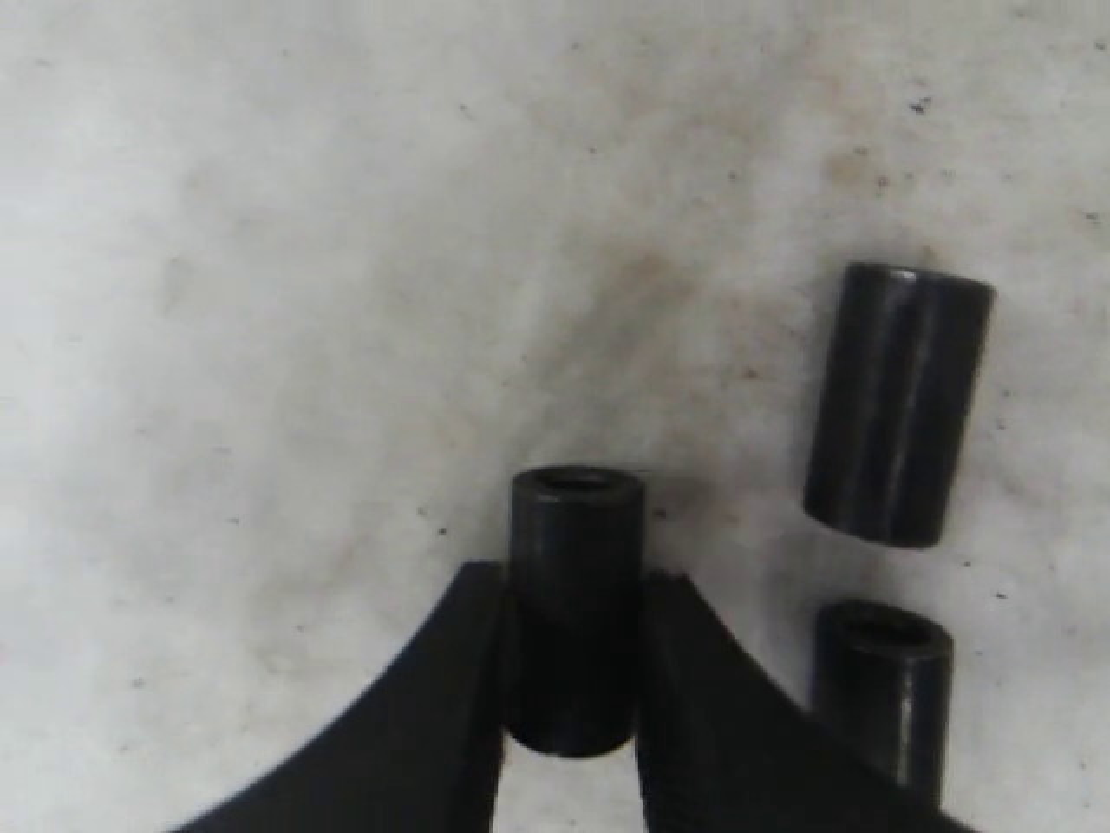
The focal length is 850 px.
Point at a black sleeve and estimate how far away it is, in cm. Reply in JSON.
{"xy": [576, 556], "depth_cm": 10.3}
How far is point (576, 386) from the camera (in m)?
0.124
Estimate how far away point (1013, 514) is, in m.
0.124
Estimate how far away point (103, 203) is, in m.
0.122
